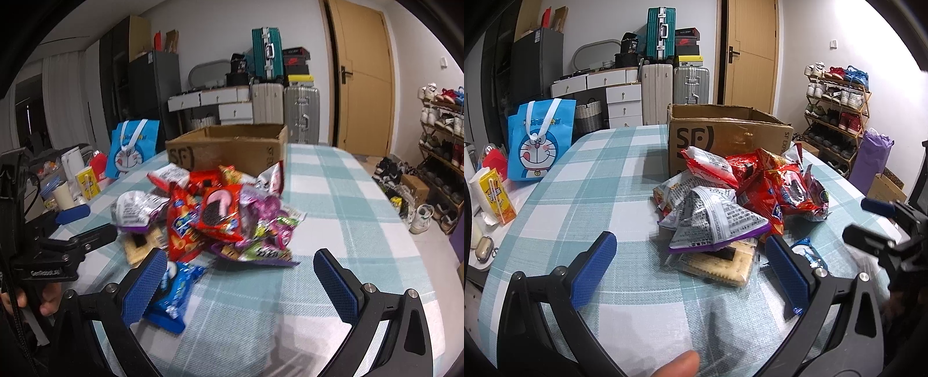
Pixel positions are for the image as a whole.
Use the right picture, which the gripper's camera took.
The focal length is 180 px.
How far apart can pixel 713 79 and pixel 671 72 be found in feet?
3.427

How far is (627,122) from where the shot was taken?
2.138 metres

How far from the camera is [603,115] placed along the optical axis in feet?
7.023

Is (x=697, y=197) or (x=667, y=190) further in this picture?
(x=667, y=190)

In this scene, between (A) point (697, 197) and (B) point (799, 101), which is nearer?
(A) point (697, 197)

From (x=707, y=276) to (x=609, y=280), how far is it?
125 millimetres

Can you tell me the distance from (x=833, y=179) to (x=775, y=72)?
3.319m

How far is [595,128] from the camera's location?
208.8 cm

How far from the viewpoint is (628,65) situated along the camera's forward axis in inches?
74.30

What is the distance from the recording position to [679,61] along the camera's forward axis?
1965 mm

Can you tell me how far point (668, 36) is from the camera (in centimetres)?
191.5

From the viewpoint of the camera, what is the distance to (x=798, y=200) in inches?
9.24

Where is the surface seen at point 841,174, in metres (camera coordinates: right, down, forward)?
(1.712, -0.088, 1.497)

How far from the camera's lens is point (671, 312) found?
0.162 meters

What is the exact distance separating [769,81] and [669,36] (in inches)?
79.67

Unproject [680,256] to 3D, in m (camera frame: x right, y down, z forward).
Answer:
(-0.013, 0.091, 0.207)

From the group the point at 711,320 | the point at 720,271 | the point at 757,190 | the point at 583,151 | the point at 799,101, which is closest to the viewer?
the point at 711,320
